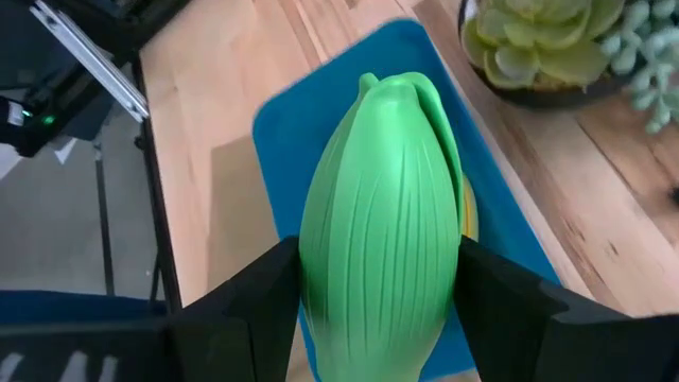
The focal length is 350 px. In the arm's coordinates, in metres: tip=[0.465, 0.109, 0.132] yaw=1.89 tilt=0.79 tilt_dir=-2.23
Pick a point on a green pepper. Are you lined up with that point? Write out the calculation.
Green pepper: pixel (382, 223)
Spot straight below the gripper: (380, 251)
Error right in the image ≈ 0.015 m
Error up in the image ≈ 0.003 m
Image right, in the arm's axes = (cos(yaw), sin(yaw)) = (cos(1.89), sin(1.89)) = (-0.314, 0.949)
Image up, in the arm's axes = (-sin(yaw), cos(yaw)) = (-0.949, -0.314)
Move = error right * image right + error up * image up = 0.015 * (-0.314, 0.949) + 0.003 * (-0.949, -0.314) = (-0.008, 0.013) m
New position = tip + move = (0.465, 0.109) + (-0.008, 0.013) = (0.457, 0.122) m
Distance to move = sqrt((-0.008)^2 + 0.013^2) = 0.015 m
Lined up (within 0.02 m)? 0.015 < 0.02, so yes
